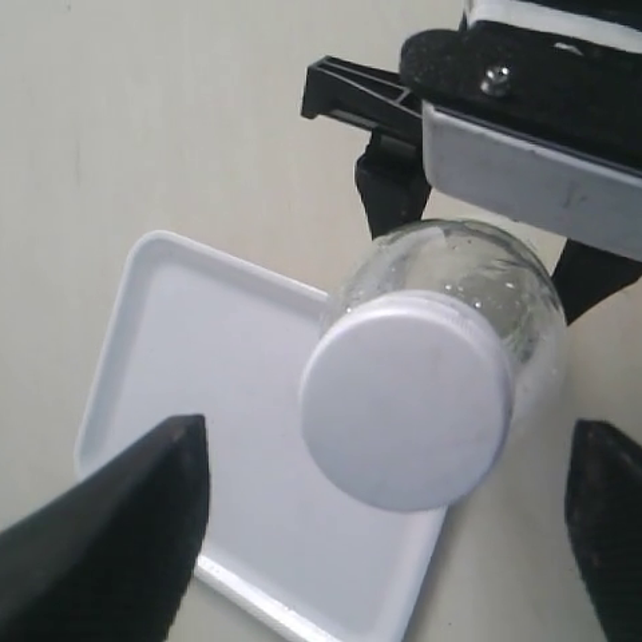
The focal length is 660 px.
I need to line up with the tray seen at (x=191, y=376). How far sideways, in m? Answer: left 0.128 metres
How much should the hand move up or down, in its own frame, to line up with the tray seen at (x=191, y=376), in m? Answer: down 0.129 metres
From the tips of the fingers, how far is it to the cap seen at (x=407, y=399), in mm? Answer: approx. 12 millimetres
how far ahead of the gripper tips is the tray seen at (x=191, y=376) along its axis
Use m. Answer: approx. 0.278 metres
